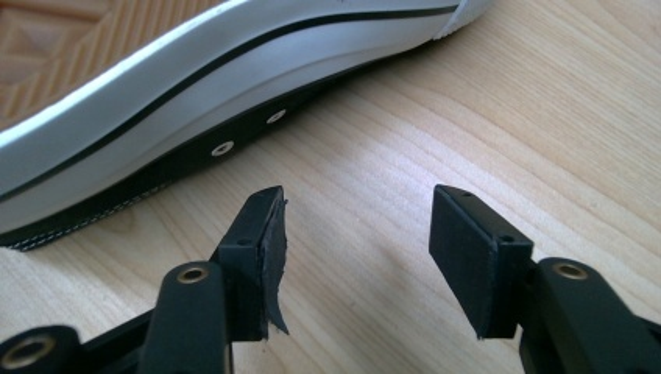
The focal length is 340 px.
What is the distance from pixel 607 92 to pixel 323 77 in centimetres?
13.6

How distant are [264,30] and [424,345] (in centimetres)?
10.8

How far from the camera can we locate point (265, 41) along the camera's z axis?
89 millimetres

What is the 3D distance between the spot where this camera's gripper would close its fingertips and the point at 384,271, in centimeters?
2.8

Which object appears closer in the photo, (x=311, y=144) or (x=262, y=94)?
(x=262, y=94)

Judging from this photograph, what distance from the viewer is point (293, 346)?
11.2 cm

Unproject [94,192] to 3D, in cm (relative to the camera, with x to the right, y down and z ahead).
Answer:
(-5.8, 0.1, 8.3)

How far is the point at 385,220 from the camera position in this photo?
0.129 metres

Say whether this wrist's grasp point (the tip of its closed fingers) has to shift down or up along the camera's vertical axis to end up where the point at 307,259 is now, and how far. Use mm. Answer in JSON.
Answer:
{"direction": "down", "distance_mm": 20}

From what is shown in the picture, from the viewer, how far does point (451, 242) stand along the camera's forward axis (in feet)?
0.280

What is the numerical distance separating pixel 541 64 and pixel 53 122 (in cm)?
18.5

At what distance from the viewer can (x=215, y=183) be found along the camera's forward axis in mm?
132

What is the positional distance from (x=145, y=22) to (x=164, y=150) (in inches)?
1.28

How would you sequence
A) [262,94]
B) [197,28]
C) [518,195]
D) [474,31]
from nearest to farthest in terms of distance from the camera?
[197,28] < [262,94] < [518,195] < [474,31]

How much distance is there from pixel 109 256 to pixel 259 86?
0.271 feet

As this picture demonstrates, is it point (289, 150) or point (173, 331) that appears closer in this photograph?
point (173, 331)

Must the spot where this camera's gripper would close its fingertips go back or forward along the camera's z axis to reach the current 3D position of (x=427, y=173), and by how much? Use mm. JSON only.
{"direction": "forward", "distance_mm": 24}

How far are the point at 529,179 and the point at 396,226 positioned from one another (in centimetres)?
5.9

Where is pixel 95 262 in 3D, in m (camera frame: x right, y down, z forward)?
(-0.083, 0.027, 0.119)

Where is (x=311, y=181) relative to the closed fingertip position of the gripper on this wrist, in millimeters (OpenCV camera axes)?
(-16, -9, 21)

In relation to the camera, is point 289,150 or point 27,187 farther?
point 289,150

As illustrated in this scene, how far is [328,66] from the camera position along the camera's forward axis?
108mm

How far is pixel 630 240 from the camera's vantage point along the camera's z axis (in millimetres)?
128

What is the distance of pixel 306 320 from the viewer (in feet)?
0.377

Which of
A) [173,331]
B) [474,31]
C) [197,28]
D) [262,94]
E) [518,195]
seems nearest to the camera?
[173,331]

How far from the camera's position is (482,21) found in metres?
0.168

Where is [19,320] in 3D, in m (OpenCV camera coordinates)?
(-0.103, 0.044, 0.112)
